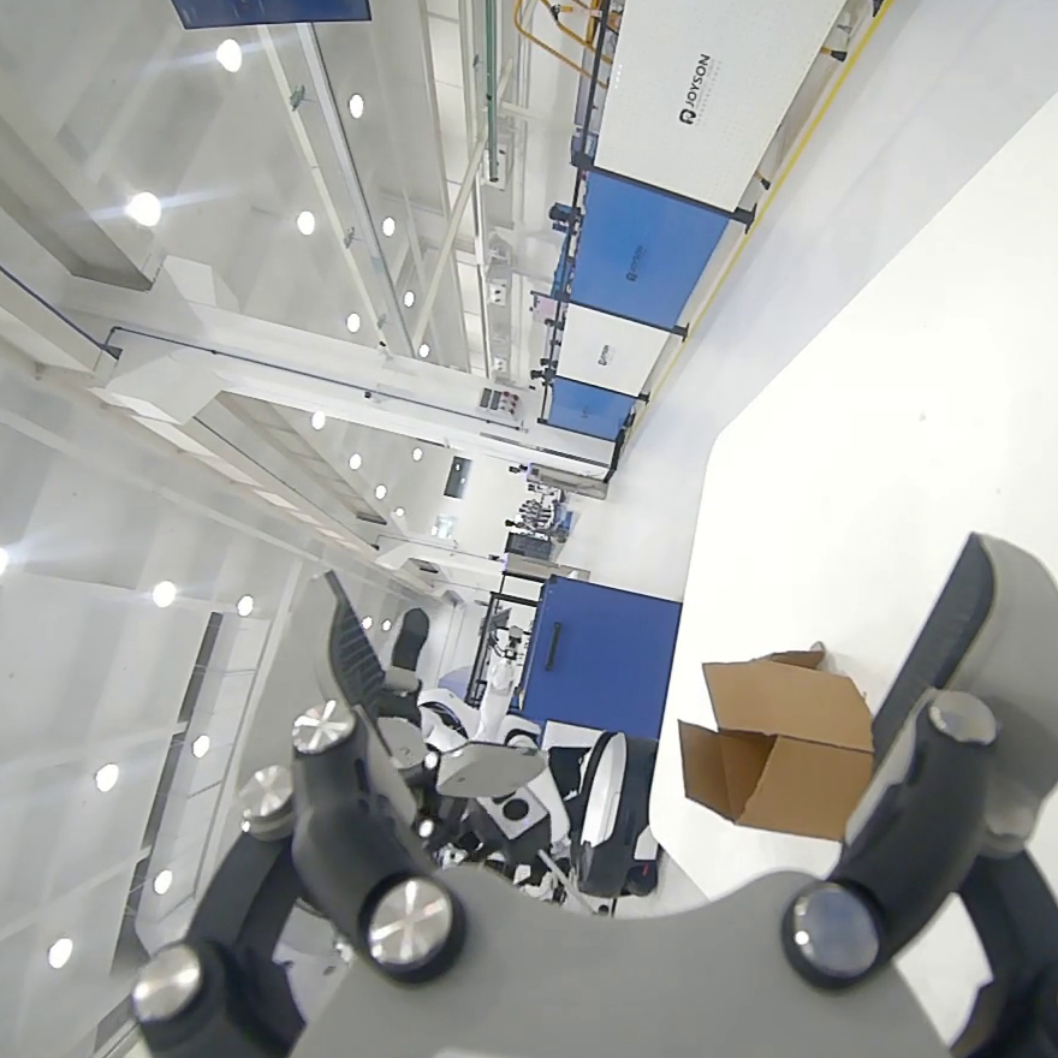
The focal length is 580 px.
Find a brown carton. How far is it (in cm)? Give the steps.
Position in the image: (782, 737)
Endpoints: (776, 657), (776, 832)
Span in pixels = 832 - 657 = 175 px
Real span ≈ 11.7 cm
Distance = focal length · real span / span in pixels = 580 · 11.7 / 175 = 38.8 cm
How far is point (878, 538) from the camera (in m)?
0.441
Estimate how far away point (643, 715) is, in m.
1.662
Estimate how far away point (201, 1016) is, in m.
0.057
